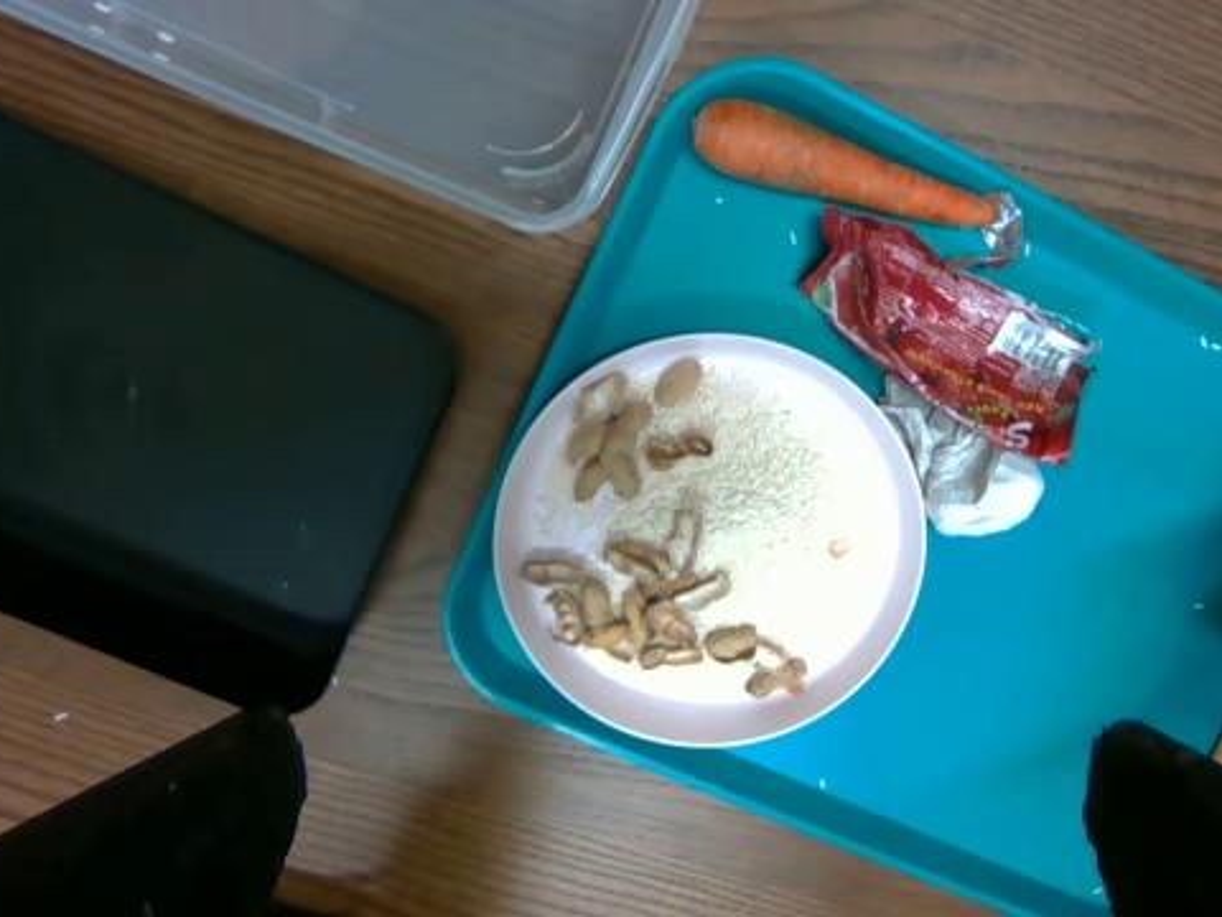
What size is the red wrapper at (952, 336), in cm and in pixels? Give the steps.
Physical span ≈ 12.1 cm
Endpoints: (826, 263), (1075, 407)
Apparent span = √((1075 - 826)² + (407 - 263)²) = 288 px
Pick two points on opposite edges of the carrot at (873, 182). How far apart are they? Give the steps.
Physical span ≈ 12.8 cm
Endpoints: (697, 124), (991, 222)
Apparent span = √((991 - 697)² + (222 - 124)²) = 310 px
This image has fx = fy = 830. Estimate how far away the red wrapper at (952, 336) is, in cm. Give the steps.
Distance = focal length · physical span / apparent span = 830 · 12.1 / 288 = 34.9 cm
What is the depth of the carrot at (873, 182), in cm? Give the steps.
Distance = focal length · physical span / apparent span = 830 · 12.8 / 310 = 34.3 cm
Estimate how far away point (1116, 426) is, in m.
0.375
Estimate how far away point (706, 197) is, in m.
0.344
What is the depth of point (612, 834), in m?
0.409
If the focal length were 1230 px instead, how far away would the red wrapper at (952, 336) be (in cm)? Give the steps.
Distance = focal length · physical span / apparent span = 1230 · 12.1 / 288 = 51.7 cm
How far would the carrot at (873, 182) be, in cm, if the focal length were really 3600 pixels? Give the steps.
Distance = focal length · physical span / apparent span = 3600 · 12.8 / 310 = 148.6 cm
